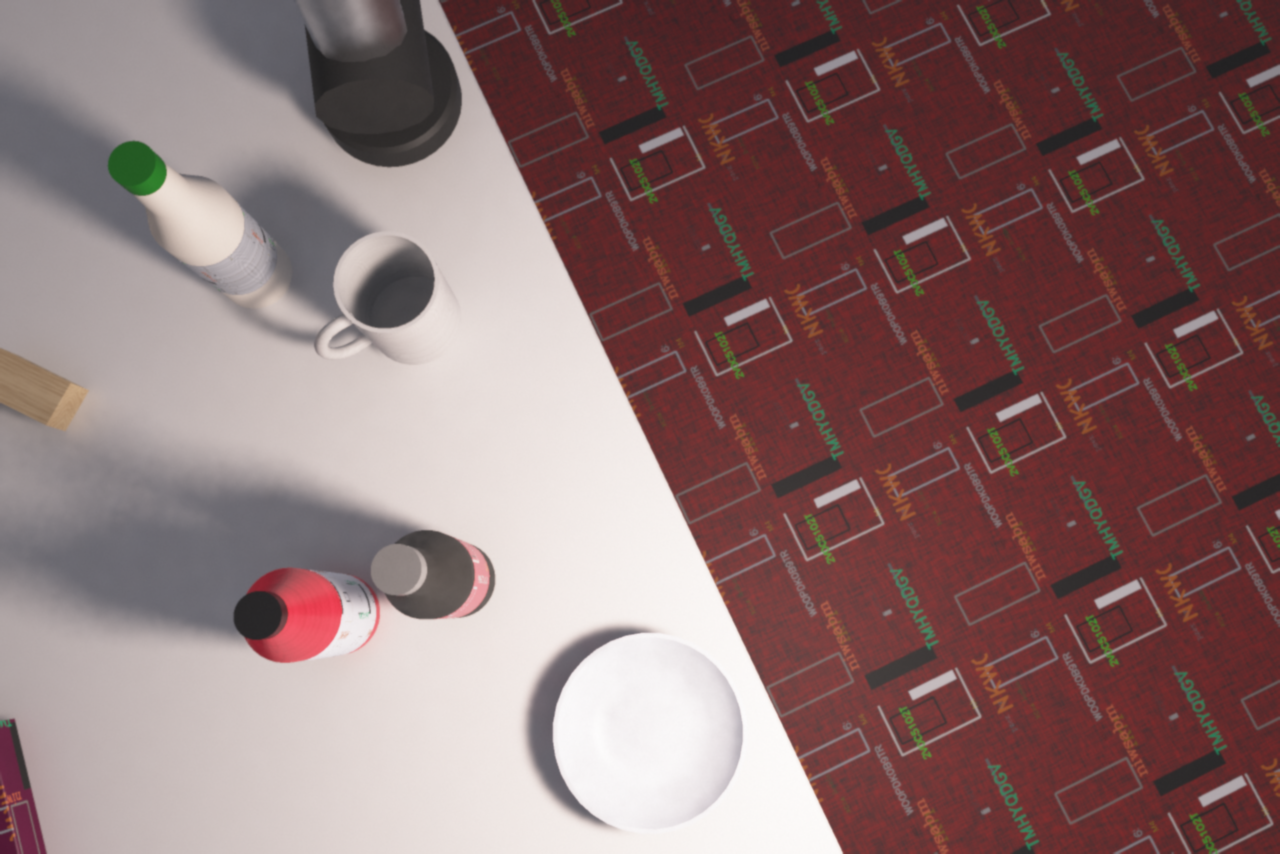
### distance camera the mug at pixel [392, 298]
Tell me briefly.
About 915 millimetres from the camera.

### distance camera the spot at pixel [60, 374]
Tell me briefly.
About 907 millimetres from the camera.

### distance camera the spot at pixel [373, 641]
Tell me briefly.
About 873 millimetres from the camera.

